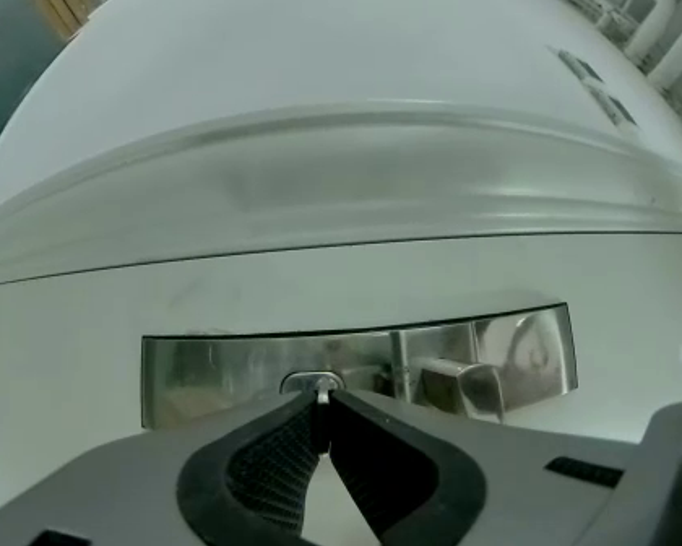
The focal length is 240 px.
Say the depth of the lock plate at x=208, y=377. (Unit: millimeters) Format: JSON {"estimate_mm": 136}
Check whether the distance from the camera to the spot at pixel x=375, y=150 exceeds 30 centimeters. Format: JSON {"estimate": false}
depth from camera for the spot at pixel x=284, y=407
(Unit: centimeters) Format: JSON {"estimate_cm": 8.7}
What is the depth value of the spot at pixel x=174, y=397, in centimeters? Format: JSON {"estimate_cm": 13.1}
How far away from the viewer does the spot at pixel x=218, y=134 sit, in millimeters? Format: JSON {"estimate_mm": 165}
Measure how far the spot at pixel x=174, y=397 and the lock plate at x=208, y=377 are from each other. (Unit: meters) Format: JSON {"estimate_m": 0.030}
